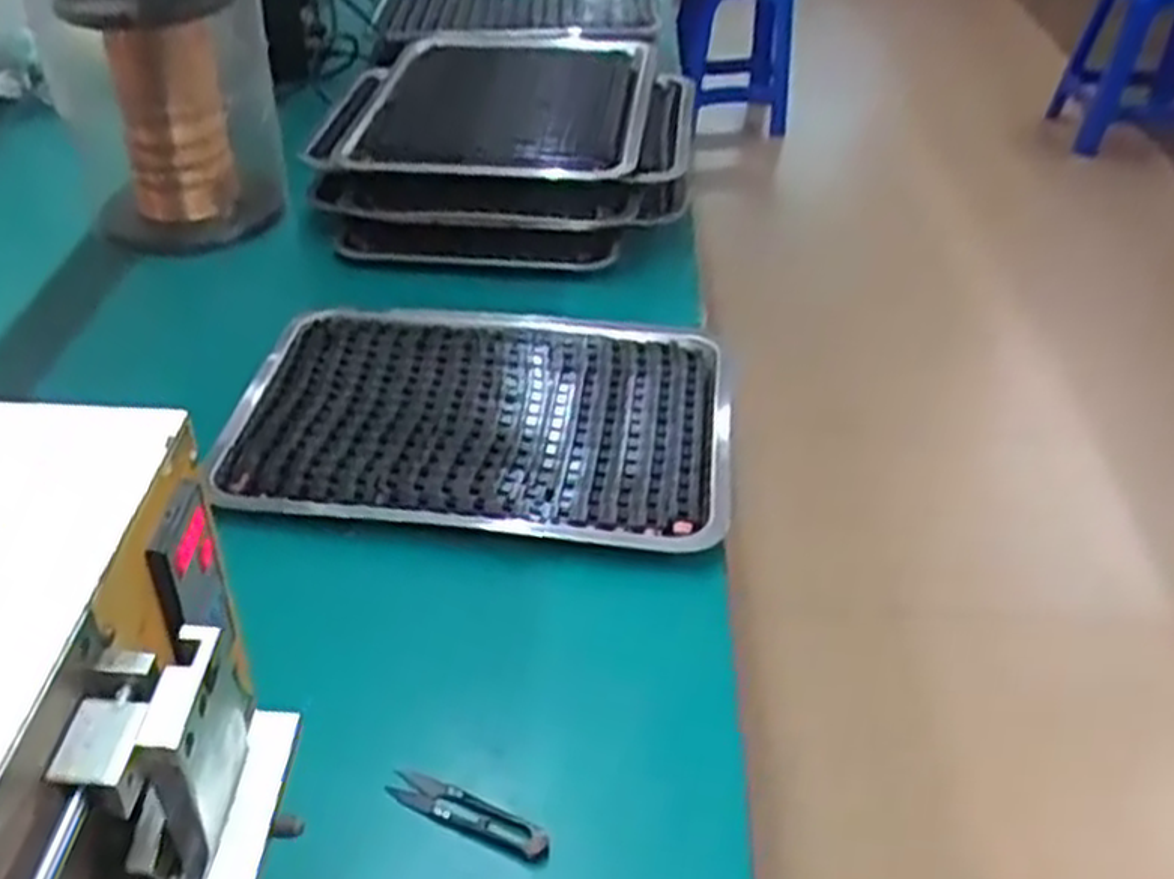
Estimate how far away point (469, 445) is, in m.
0.85
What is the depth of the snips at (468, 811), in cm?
60.0
